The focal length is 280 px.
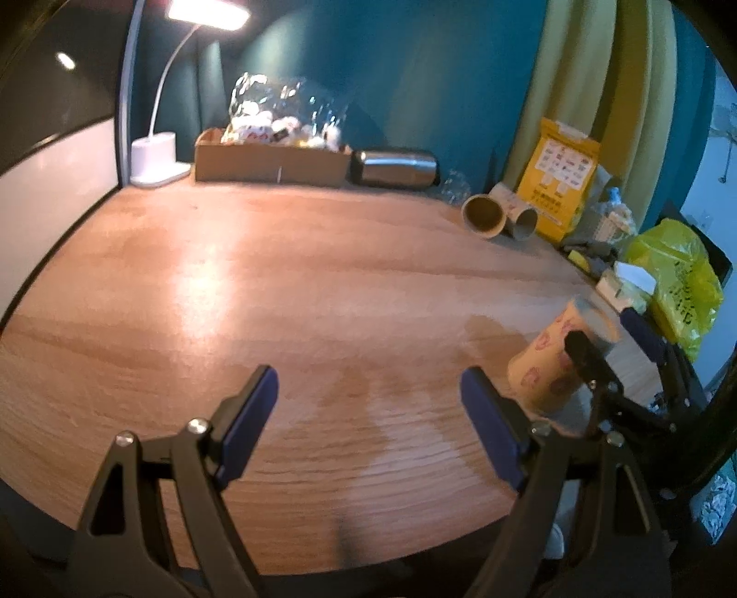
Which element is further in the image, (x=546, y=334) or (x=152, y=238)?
(x=152, y=238)

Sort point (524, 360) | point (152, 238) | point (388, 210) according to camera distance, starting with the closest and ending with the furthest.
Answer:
point (524, 360)
point (152, 238)
point (388, 210)

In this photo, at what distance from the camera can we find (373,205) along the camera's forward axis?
0.421m

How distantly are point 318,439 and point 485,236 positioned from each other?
1.340 ft

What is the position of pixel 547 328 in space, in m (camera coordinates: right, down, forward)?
(0.142, 0.022, 0.189)

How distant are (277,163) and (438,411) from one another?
0.409 m

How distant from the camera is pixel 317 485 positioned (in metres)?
0.122

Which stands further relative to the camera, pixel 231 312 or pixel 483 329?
pixel 483 329

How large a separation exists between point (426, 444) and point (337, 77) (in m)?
0.571

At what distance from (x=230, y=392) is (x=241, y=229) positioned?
0.655ft

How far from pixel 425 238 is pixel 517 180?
0.476m

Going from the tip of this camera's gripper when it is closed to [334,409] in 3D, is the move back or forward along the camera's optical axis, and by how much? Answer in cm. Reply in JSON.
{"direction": "forward", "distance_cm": 3.0}

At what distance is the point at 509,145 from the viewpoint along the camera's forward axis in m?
0.586

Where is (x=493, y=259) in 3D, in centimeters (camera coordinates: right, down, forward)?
(18.3, -5.9, 38.0)

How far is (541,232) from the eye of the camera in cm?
53.7

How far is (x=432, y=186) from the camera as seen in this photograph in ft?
1.746

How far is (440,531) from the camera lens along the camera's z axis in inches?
4.39

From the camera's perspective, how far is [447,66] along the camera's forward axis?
412mm

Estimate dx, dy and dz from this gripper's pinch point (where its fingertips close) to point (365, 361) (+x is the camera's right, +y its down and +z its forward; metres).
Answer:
(-0.001, 0.008, 0.063)

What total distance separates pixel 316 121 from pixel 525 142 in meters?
0.518

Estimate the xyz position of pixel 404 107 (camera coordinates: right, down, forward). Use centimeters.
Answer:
(7.6, -39.6, 47.9)

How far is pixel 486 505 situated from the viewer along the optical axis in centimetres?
12.5

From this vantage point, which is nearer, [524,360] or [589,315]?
[589,315]

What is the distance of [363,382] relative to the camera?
0.180 meters

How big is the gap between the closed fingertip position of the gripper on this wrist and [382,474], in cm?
6.2

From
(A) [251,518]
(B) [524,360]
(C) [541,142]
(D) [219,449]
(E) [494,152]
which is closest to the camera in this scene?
(D) [219,449]

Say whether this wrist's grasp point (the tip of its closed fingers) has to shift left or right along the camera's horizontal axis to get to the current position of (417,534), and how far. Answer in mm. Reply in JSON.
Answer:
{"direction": "right", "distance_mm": 26}
